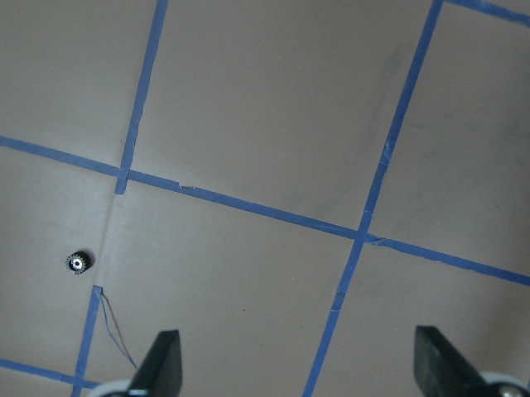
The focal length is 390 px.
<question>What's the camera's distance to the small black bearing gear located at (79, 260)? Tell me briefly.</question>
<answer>39 cm.</answer>
